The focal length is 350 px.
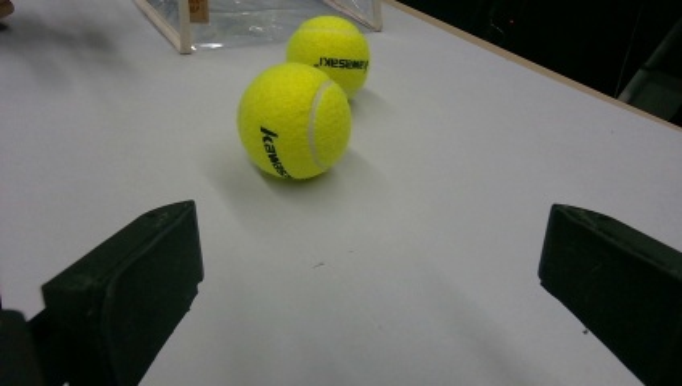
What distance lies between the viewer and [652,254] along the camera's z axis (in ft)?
0.213

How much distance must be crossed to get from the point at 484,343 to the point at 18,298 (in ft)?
0.639

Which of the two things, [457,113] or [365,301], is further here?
[457,113]

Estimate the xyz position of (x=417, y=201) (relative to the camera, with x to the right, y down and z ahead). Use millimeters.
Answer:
(48, 5, 218)

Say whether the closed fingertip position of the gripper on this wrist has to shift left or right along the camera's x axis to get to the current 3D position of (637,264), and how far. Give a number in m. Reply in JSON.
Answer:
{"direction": "right", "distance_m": 0.048}

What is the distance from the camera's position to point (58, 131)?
0.730ft

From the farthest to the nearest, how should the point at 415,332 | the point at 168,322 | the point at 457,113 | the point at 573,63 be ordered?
the point at 573,63, the point at 457,113, the point at 415,332, the point at 168,322

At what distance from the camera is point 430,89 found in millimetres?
341

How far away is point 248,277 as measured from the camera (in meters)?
0.163

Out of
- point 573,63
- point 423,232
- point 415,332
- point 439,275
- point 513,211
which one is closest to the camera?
point 415,332

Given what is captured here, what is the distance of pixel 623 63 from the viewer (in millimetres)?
1458

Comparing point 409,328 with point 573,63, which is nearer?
point 409,328

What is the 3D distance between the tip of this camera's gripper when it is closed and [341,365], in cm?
6.7

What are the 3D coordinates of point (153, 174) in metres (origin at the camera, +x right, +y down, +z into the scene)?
(-0.110, -0.011, 0.205)

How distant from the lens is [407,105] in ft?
1.020

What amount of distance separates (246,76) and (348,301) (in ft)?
0.759

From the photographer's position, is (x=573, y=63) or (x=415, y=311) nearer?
(x=415, y=311)

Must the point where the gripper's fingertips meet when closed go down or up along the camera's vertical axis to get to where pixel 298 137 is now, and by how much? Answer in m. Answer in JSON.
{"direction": "up", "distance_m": 0.037}

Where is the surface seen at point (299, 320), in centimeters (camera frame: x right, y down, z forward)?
(-1.7, 5.5, 15.1)

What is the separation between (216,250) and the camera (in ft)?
0.564

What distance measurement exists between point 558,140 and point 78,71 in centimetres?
40.4

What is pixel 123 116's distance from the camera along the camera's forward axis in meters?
0.243

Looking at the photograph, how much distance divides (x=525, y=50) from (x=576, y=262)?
6.826 ft

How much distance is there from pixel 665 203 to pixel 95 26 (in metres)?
0.519

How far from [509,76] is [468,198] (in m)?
0.241

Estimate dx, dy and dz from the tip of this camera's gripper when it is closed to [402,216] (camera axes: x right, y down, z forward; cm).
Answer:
(2.8, 0.5, 9.4)

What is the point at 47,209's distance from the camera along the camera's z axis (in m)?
0.176
